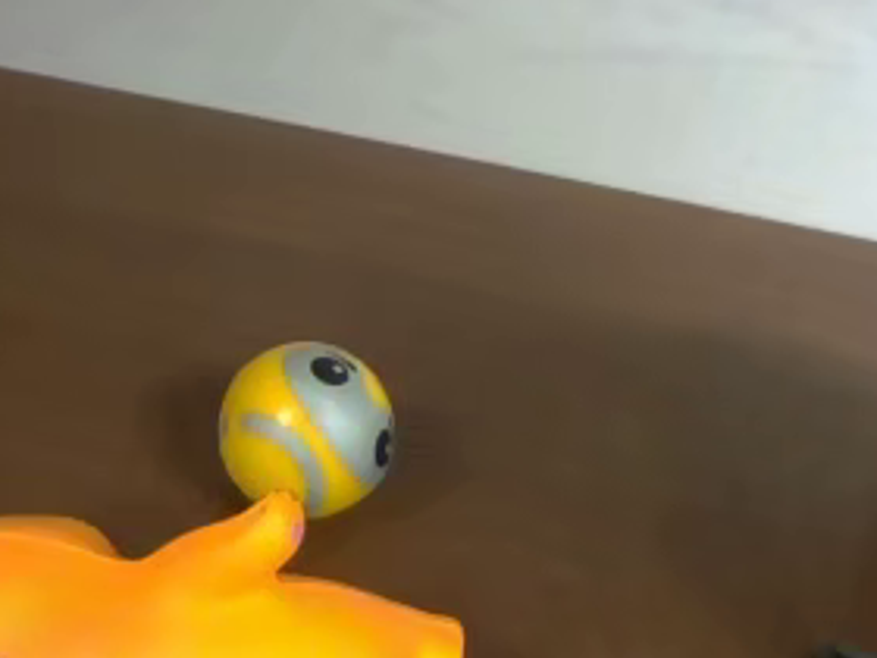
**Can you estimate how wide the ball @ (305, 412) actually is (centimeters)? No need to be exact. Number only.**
5

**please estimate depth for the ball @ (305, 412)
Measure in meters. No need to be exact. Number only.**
0.31

